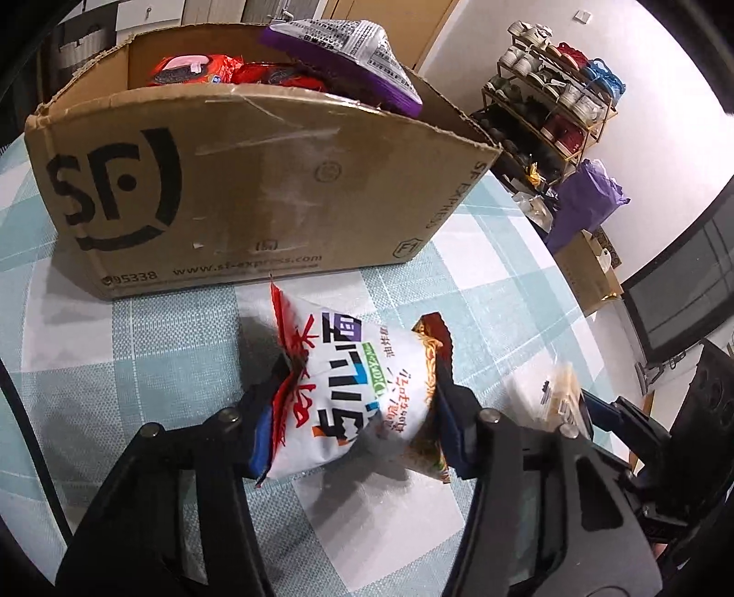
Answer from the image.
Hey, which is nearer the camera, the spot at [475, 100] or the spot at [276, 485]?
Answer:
The spot at [276, 485].
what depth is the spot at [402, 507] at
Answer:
~126 millimetres.
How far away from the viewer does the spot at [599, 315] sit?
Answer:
~1410 millimetres.
